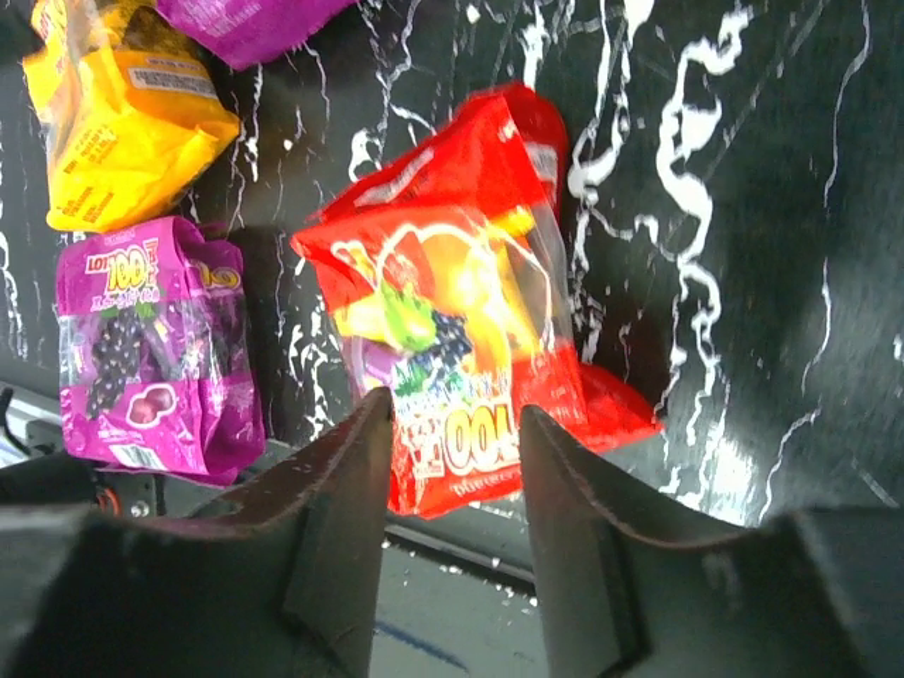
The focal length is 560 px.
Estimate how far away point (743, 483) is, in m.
0.243
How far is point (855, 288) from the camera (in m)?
0.213
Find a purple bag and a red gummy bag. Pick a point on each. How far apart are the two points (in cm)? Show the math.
Purple bag: at (158, 396), depth ≈ 34.4 cm
Red gummy bag: at (438, 254), depth ≈ 21.1 cm
Difference across the image ≈ 19.2 cm
Depth difference = 34.4 − 21.1 = 13.3 cm
Distance = √(difference across the image² + depth difference²) = √(19.2² + 13.3²) = 23.4 cm
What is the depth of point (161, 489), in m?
0.447
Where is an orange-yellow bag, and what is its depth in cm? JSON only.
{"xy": [133, 116], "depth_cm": 29.2}
